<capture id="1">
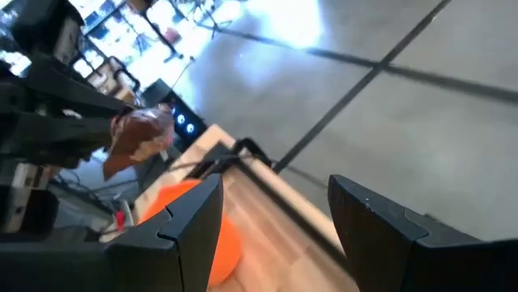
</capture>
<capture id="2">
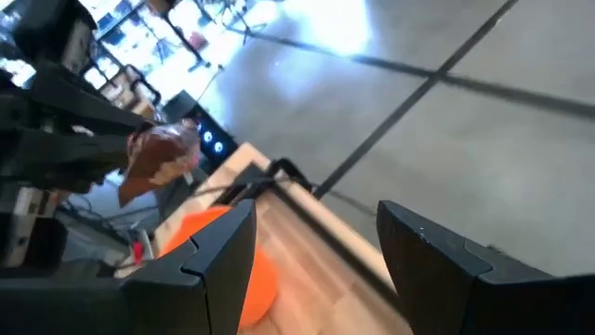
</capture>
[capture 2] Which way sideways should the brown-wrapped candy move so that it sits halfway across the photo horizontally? Right
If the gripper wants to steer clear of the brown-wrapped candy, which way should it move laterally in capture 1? Right
